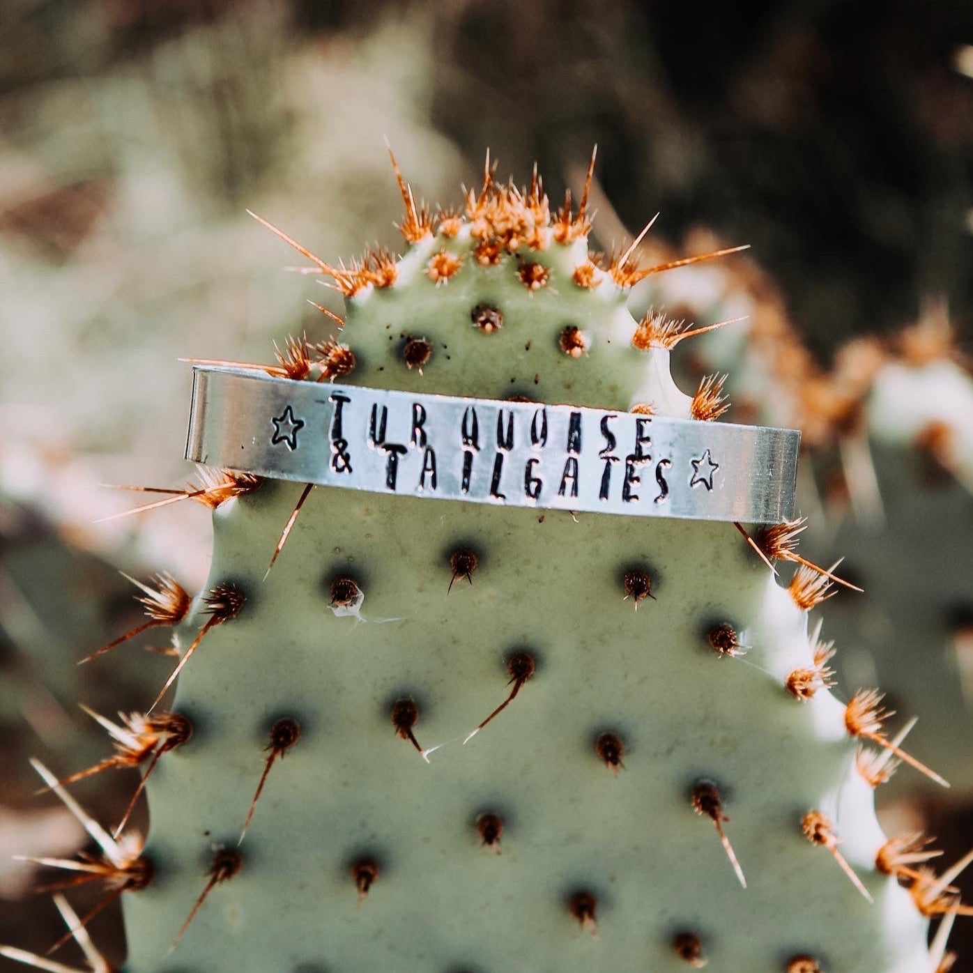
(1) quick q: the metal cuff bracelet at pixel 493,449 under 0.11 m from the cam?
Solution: no
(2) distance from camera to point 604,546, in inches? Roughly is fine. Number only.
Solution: 6
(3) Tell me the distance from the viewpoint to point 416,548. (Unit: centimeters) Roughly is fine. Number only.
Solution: 16
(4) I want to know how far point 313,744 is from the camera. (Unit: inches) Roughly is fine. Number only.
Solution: 7
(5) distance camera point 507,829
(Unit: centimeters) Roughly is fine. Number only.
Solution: 17
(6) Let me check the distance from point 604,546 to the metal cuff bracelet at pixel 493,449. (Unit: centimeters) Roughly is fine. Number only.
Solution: 2
